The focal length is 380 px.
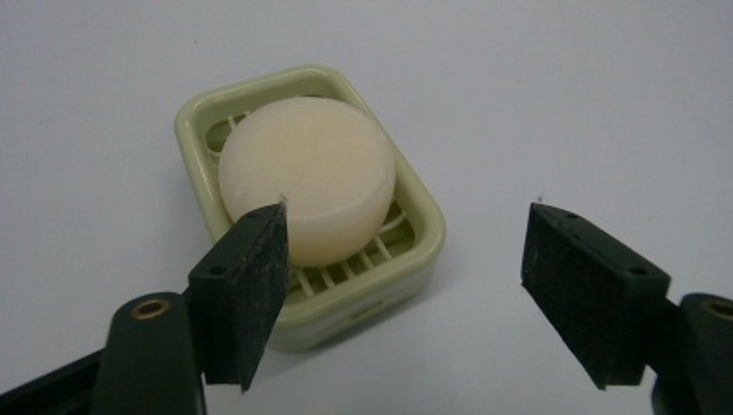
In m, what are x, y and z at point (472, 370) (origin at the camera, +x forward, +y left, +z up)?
(0.149, -0.042, -0.065)

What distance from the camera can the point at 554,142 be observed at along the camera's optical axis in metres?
0.218

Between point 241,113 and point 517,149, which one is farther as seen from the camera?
point 517,149

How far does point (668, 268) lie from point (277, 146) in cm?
19.0

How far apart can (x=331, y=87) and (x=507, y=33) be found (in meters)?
0.162

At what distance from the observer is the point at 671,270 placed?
0.178 metres

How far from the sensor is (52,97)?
21.2cm

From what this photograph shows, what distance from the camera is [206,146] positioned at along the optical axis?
17.2 cm

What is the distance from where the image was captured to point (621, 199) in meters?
0.199

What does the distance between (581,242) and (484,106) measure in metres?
0.169

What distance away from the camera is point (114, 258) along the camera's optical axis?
16.5 cm

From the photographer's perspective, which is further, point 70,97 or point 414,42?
point 414,42

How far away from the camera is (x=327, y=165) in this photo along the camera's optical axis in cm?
14.0

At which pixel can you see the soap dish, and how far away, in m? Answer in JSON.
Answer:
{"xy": [363, 313], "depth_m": 0.148}

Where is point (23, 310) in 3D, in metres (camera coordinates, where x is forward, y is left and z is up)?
(0.151, 0.139, -0.041)

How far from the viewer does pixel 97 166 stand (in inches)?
7.46

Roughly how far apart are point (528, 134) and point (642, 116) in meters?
0.081

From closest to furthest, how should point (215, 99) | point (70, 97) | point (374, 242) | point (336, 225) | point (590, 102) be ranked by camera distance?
point (336, 225)
point (374, 242)
point (215, 99)
point (70, 97)
point (590, 102)
